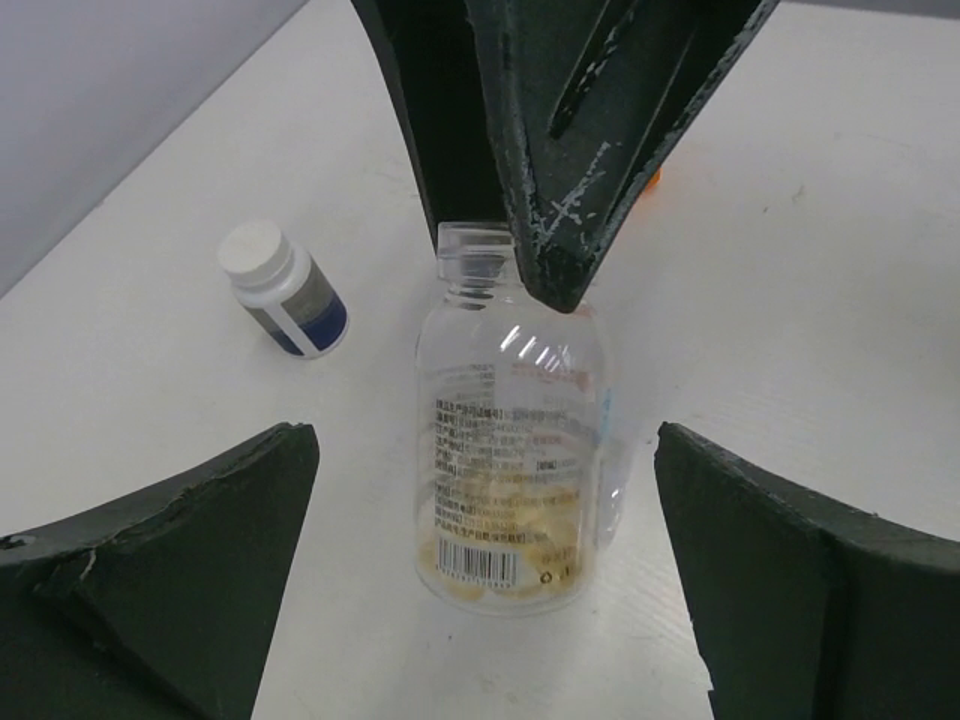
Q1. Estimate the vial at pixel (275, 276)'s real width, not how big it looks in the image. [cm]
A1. I'd say 4.7cm.

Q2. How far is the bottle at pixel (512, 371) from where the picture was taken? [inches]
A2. Somewhere near 5.1in.

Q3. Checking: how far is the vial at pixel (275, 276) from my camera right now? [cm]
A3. 33.0cm or so.

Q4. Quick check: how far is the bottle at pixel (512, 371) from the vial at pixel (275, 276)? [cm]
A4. Around 24.1cm, point to point.

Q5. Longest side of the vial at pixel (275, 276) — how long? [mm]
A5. It measures roughly 94mm.

